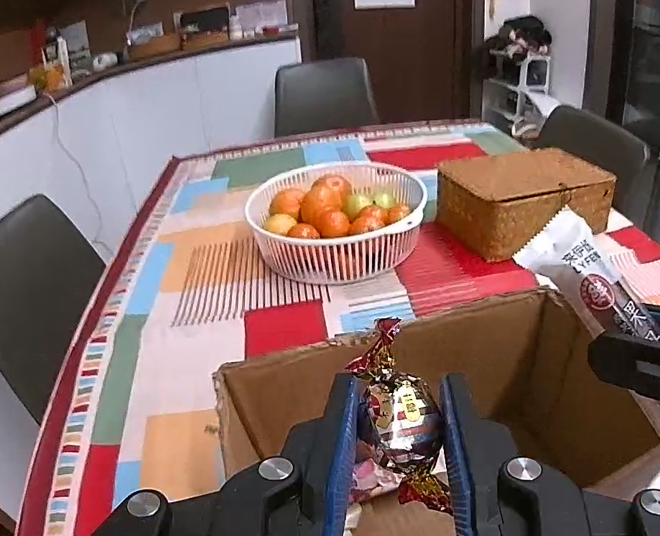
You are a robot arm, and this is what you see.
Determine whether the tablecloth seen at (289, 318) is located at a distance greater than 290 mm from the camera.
yes
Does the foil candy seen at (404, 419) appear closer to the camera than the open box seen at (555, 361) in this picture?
yes
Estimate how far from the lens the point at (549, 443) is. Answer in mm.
309
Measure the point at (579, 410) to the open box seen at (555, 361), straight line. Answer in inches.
1.6
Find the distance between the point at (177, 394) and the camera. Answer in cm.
43.6
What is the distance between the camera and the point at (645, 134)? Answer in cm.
145.3
